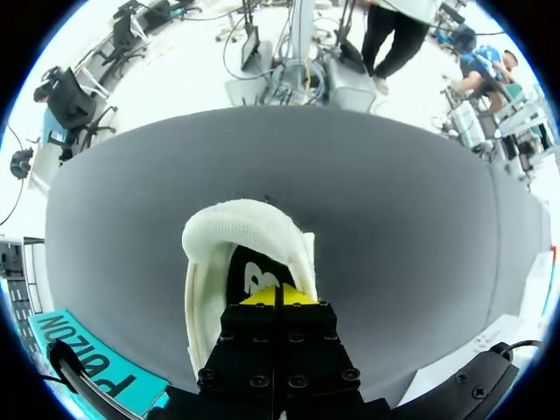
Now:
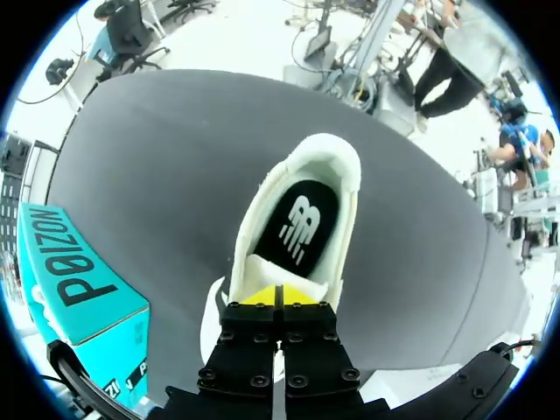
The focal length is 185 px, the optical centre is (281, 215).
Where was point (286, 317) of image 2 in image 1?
on the gripper
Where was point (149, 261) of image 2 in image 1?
[151, 347]
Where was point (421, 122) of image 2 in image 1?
[380, 85]
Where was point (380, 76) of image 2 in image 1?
[323, 56]
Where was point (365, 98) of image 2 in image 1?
[316, 83]
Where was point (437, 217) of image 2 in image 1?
[439, 193]
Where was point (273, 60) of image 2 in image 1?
[215, 82]
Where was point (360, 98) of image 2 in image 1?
[311, 85]
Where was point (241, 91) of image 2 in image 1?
[164, 142]
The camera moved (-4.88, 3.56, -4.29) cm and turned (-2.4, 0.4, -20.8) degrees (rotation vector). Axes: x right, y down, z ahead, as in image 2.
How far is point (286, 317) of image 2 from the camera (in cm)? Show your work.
In image 1: it moves with the camera, so can't triangulate
Estimated depth ≈ 8.0 cm
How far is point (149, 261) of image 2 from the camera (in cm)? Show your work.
In image 1: (151, 347)
Lens distortion: too large to triangulate
Estimated depth ≈ 20.4 cm
